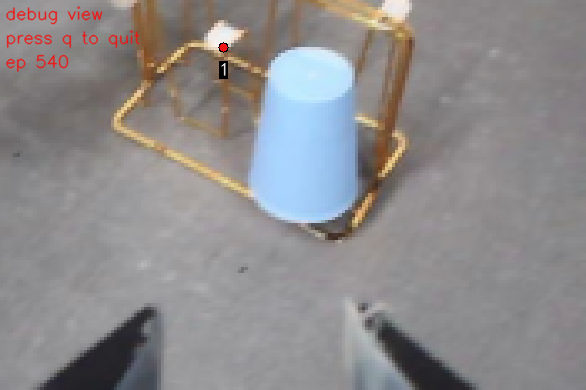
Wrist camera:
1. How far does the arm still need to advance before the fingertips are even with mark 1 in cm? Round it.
41
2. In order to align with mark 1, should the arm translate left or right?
left
